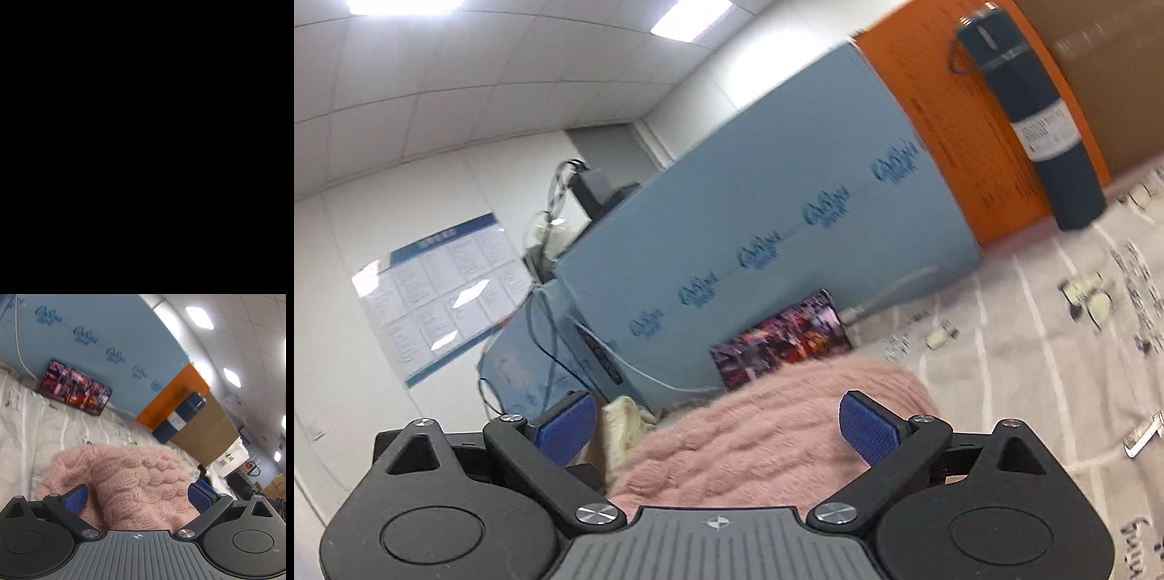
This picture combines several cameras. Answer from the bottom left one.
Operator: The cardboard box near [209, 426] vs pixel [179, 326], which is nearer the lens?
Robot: cardboard box near [209, 426]
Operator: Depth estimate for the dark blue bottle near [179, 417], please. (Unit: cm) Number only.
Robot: 56
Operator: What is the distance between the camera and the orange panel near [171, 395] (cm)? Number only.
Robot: 59
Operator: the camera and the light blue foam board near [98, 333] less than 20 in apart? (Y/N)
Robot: Y.
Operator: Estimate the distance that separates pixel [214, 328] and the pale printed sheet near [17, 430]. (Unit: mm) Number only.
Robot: 3987
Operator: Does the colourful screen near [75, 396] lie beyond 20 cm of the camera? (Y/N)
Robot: Y.
